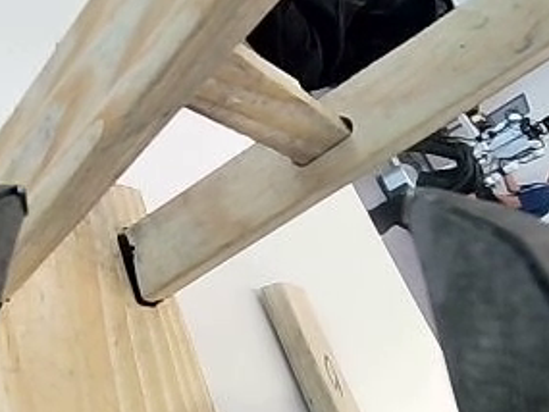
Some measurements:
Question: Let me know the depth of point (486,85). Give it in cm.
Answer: 23.6 cm

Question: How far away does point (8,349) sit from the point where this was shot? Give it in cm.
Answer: 19.6 cm

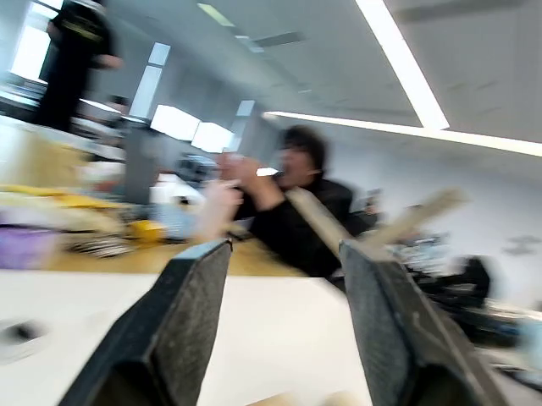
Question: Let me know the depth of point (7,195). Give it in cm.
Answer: 36.4 cm

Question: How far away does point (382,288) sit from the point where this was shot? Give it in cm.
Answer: 6.3 cm

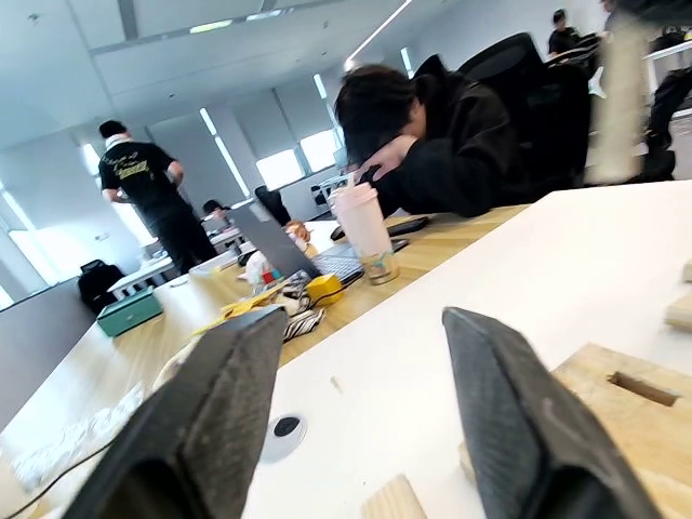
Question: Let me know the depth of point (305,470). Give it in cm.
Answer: 27.5 cm

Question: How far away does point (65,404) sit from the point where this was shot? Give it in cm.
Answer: 60.1 cm

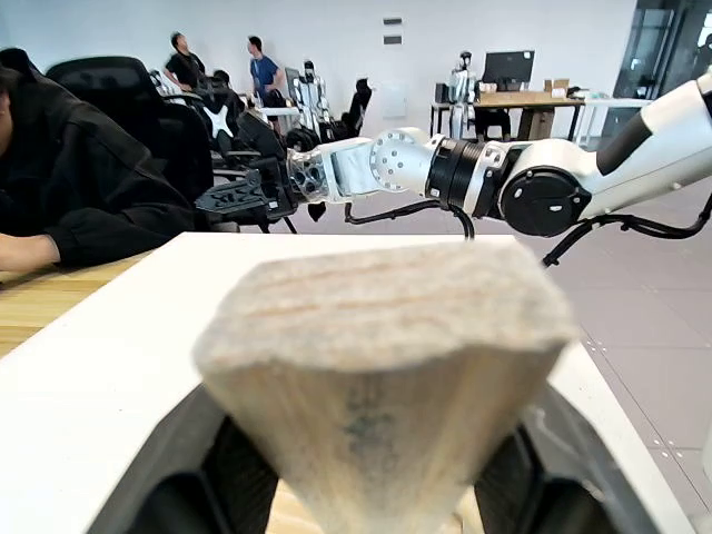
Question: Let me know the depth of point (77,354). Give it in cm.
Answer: 37.4 cm

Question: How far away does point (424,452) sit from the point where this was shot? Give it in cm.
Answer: 6.2 cm

